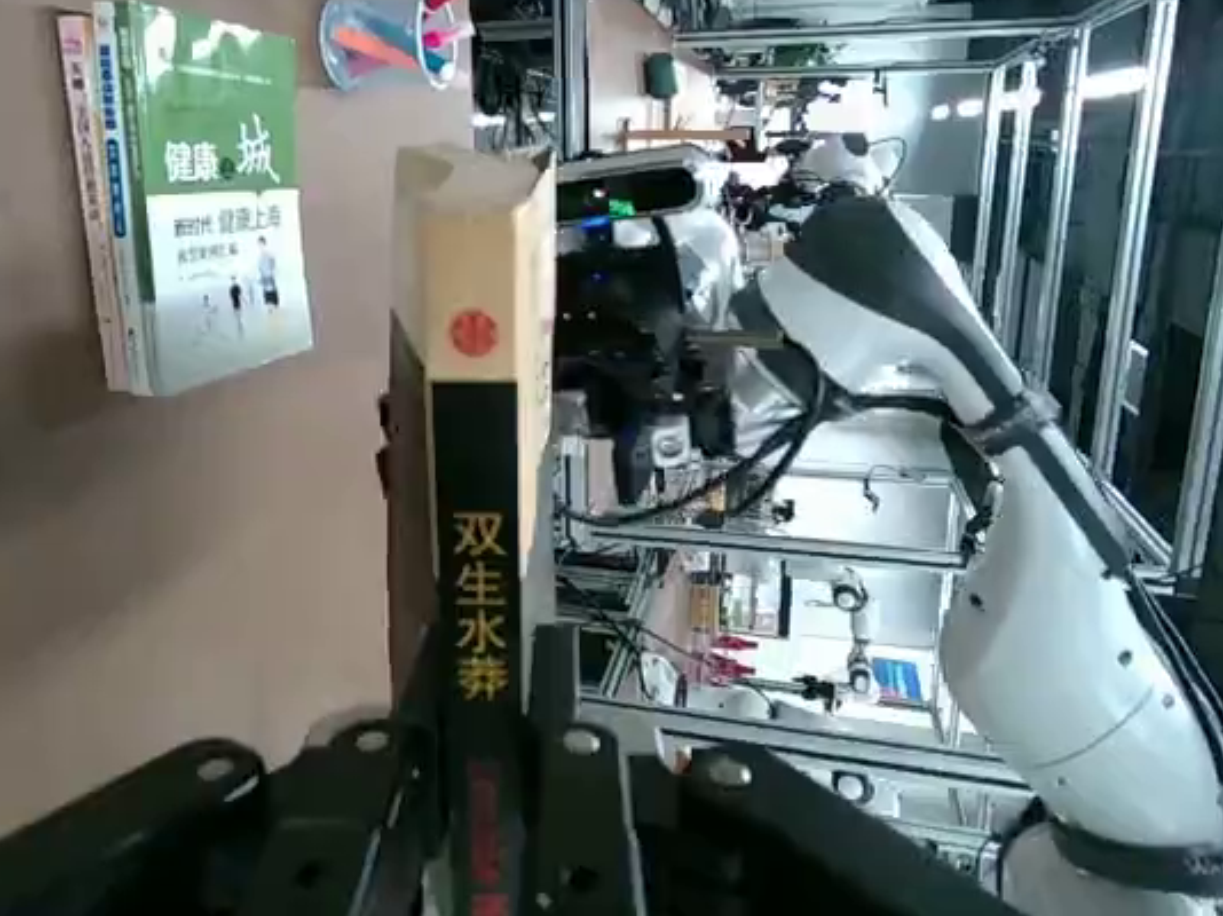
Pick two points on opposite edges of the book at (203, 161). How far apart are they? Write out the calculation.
True span ≈ 23.7 cm
Endpoints: (195, 15), (216, 378)
Apparent span = sqrt((216 - 195)^2 + (378 - 15)^2) = 364 px
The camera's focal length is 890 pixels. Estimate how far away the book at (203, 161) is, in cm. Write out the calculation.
Depth = focal length * true span / apparent span = 890 * 23.7 / 364 = 57.9 cm
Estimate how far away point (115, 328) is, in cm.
55.7
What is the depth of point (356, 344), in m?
0.890
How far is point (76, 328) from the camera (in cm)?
54.2
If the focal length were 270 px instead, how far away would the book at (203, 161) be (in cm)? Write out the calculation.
Depth = focal length * true span / apparent span = 270 * 23.7 / 364 = 17.6 cm
